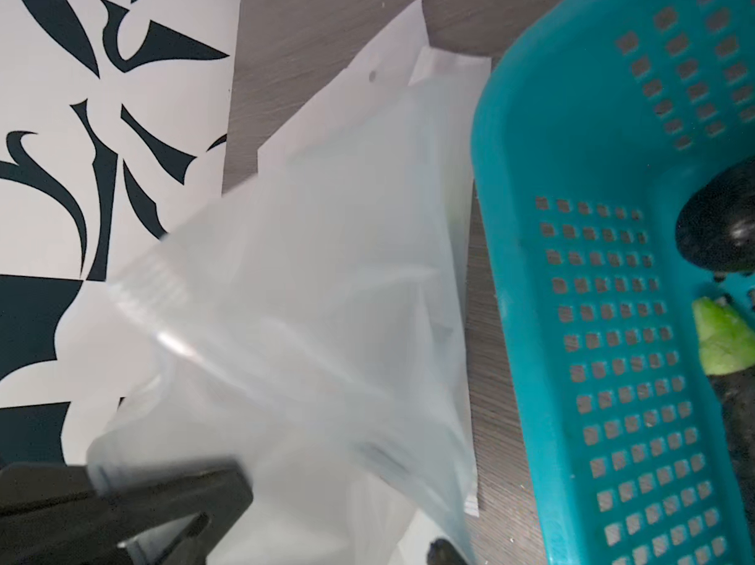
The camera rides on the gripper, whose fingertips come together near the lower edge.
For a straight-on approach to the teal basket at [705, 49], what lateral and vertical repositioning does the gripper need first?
132 millimeters to the right, 102 millimeters up

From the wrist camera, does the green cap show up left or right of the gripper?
Right

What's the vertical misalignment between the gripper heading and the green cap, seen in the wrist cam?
6 millimeters up

